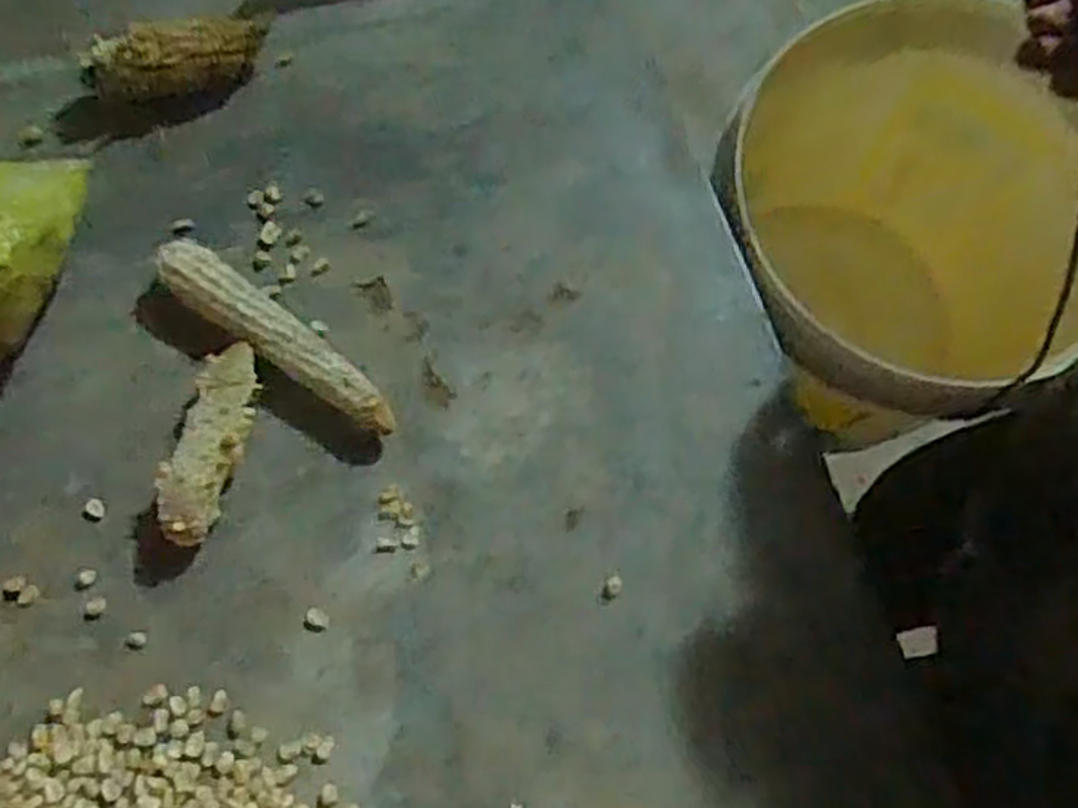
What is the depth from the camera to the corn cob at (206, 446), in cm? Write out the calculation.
Edge pixels: (247, 345), (170, 545)
Real size across the view ≈ 11.6 cm
Size in pixels = sqrt((247 - 170)^2 + (545 - 345)^2) = 214 px
Focal length ≈ 980 px
Depth = focal length * real size / size in pixels = 980 * 11.6 / 214 = 53.1 cm
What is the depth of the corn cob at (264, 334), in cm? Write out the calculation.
Edge pixels: (157, 249), (393, 431)
Real size across the view ≈ 16.7 cm
Size in pixels = sqrt((393 - 157)^2 + (431 - 249)^2) = 298 px
Depth = focal length * real size / size in pixels = 980 * 16.7 / 298 = 54.9 cm
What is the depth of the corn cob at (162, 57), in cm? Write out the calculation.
Edge pixels: (81, 71), (260, 53)
Real size across the view ≈ 11.5 cm
Size in pixels = sqrt((260 - 81)^2 + (71 - 53)^2) = 180 px
Depth = focal length * real size / size in pixels = 980 * 11.5 / 180 = 62.6 cm
